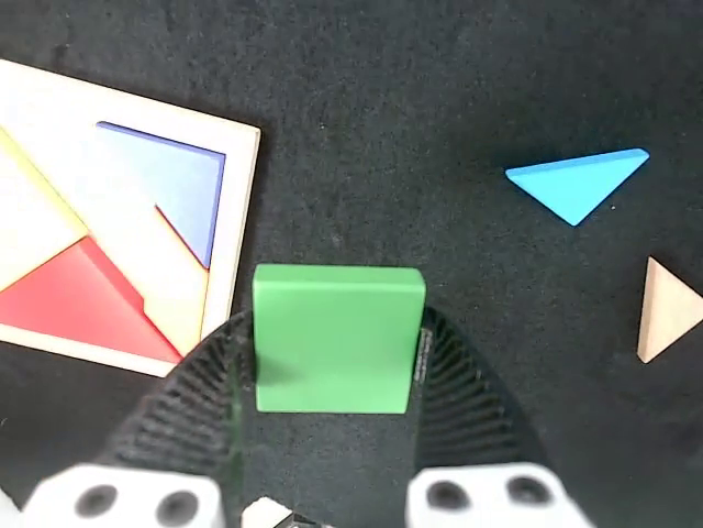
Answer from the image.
The estimated depth of the pale wooden triangle at [665, 311] from the camera is twenty-one centimetres.
Looking through the camera, the blue triangle at [577, 182] is about eighteen centimetres away.
The range from the camera to the spot at [85, 96] is eighteen centimetres.
Weighing the spot at [654, 178] against the spot at [153, 342] for camera distance, the nearer is the spot at [654, 178].
The depth of the spot at [237, 246] is twenty centimetres.
Depth-wise, of the spot at [553, 135] and the spot at [592, 385], the nearer is the spot at [553, 135].
The distance of the spot at [553, 135] from the pale wooden triangle at [665, 311] is about nine centimetres.
